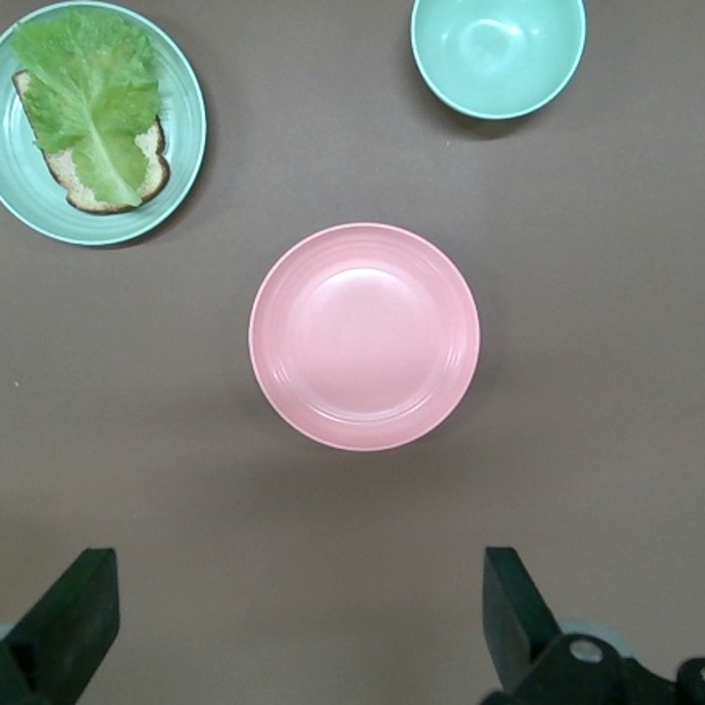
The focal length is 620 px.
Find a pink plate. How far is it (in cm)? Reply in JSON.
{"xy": [362, 337], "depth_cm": 55.4}
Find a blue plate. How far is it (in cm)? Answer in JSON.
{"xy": [18, 175], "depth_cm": 53.7}
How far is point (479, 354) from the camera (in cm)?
55.7
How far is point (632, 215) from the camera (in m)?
0.540
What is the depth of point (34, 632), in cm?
11.5
